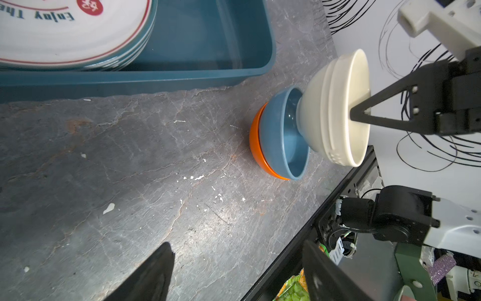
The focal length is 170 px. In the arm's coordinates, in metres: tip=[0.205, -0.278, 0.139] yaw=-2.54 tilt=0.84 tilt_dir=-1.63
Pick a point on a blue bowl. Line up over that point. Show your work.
Blue bowl: pixel (279, 115)
Spot straight below the gripper: (175, 214)
Error right in the picture ≈ 0.082 m
Error up in the picture ≈ 0.104 m
Picture right, in the arm's axes = (cos(yaw), sin(yaw)) = (cos(-2.54), sin(-2.54)) = (-0.824, -0.566)
Picture up, in the arm's axes = (-sin(yaw), cos(yaw)) = (0.566, -0.824)
Move = error right · picture right + error up · picture up = 0.082 · (-0.824, -0.566) + 0.104 · (0.566, -0.824) = (-0.009, -0.132) m
Goal = tip + move = (0.205, -0.278) + (-0.009, -0.132) = (0.196, -0.410) m
Distance to move = √((-0.009)² + (-0.132)²) = 0.132 m
Lined up before the move (within 0.02 m)? 0.132 ≥ 0.02, so no
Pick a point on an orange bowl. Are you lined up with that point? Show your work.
Orange bowl: pixel (254, 143)
Spot straight below the gripper: (175, 214)
Error right in the picture ≈ 0.088 m
Error up in the picture ≈ 0.084 m
Picture right, in the arm's axes = (cos(yaw), sin(yaw)) = (cos(-2.54), sin(-2.54)) = (-0.824, -0.566)
Picture up, in the arm's axes = (-sin(yaw), cos(yaw)) = (0.566, -0.824)
Move = error right · picture right + error up · picture up = 0.088 · (-0.824, -0.566) + 0.084 · (0.566, -0.824) = (-0.025, -0.119) m
Goal = tip + move = (0.205, -0.278) + (-0.025, -0.119) = (0.180, -0.397) m
Distance to move = √((-0.025)² + (-0.119)²) = 0.122 m
Lined up (within 0.02 m)? 0.122 ≥ 0.02, so no
